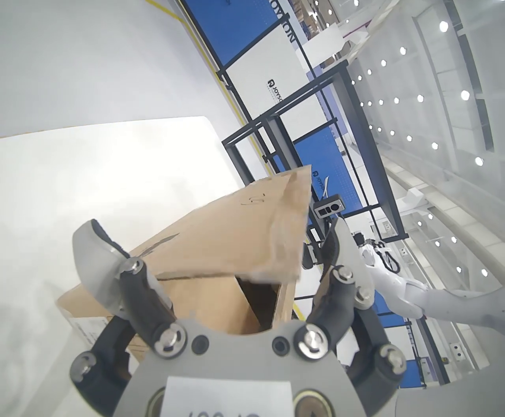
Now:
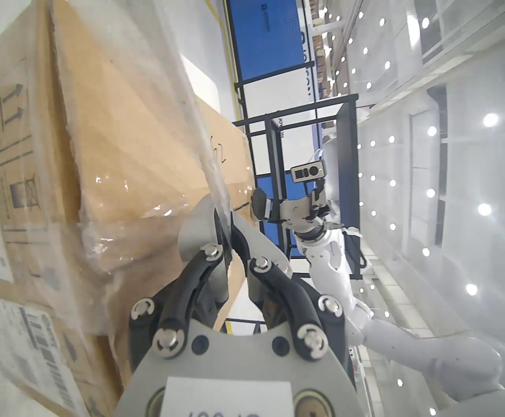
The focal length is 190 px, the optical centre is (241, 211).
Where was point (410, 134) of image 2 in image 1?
[421, 39]
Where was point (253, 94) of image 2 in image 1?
[238, 74]
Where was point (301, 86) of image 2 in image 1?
[283, 42]
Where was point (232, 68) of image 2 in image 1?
[209, 59]
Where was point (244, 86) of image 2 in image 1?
[227, 70]
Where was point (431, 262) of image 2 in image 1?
[487, 170]
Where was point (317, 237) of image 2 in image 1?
hidden
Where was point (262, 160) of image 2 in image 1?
hidden
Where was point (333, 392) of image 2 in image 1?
on the gripper
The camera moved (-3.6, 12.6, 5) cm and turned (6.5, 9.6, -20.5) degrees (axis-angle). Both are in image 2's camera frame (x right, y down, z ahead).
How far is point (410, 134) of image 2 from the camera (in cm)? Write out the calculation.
Same point in image 1: (421, 39)
Lens distortion: too large to triangulate
Depth by eye: about 394.8 cm
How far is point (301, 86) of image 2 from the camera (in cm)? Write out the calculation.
Same point in image 1: (283, 42)
Lens distortion: too large to triangulate
Depth by eye: about 256.7 cm
